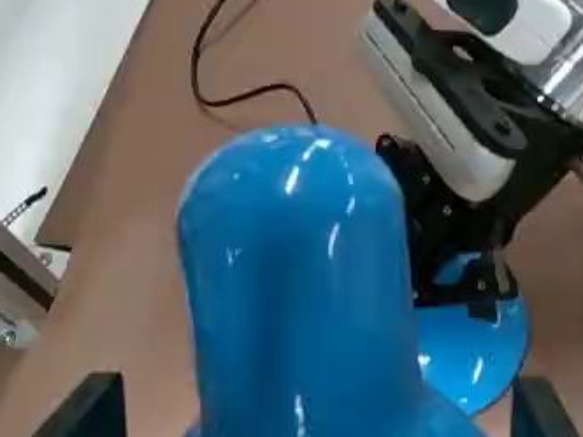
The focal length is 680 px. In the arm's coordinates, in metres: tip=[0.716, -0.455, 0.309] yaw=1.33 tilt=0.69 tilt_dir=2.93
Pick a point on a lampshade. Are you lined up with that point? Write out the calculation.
Lampshade: pixel (309, 313)
Going straight down, the gripper lands at: (322, 386)
Gap right in the picture ≈ 0.001 m
Gap up in the picture ≈ 0.006 m
Picture right, in the arm's axes = (cos(yaw), sin(yaw)) = (cos(1.33), sin(1.33)) = (0.238, 0.971)
Picture up, in the arm's axes = (-sin(yaw), cos(yaw)) = (-0.971, 0.238)
Move = gap right × picture right + gap up × picture up = 0.001 × (0.238, 0.971) + 0.006 × (-0.971, 0.238) = (-0.006, 0.002) m
Goal = tip + move = (0.716, -0.455) + (-0.006, 0.002) = (0.710, -0.453) m
Length of the move = √((-0.006)² + 0.002²) = 0.006 m
Lined up (within 0.02 m)? 0.006 < 0.02, so yes
